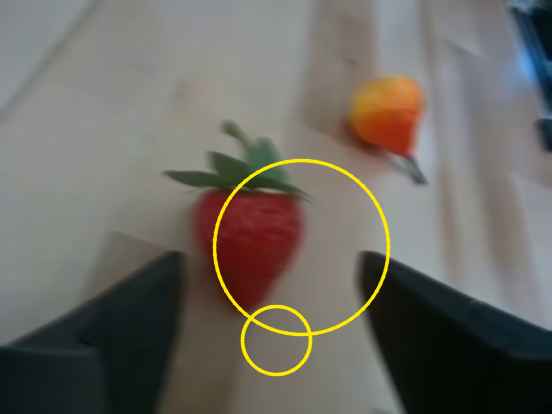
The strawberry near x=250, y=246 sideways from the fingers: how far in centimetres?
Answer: The sideways correction needed to align the end effector with the strawberry near x=250, y=246 is 0.8 centimetres to the left.
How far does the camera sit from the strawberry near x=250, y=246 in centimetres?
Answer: Seen from the camera, the strawberry near x=250, y=246 lies at a depth of 10.0 centimetres.
